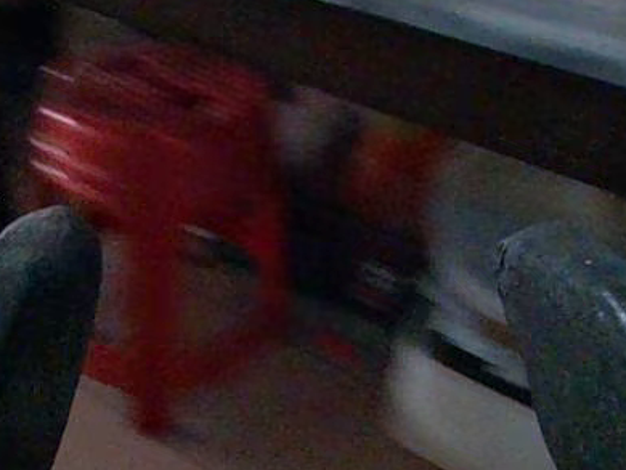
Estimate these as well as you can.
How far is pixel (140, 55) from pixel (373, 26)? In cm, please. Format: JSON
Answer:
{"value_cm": 48.3}
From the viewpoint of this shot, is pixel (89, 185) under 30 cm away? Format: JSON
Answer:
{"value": false}
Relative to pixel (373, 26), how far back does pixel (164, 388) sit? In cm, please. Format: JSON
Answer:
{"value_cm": 41.5}
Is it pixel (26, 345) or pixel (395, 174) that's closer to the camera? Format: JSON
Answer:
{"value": "pixel (26, 345)"}
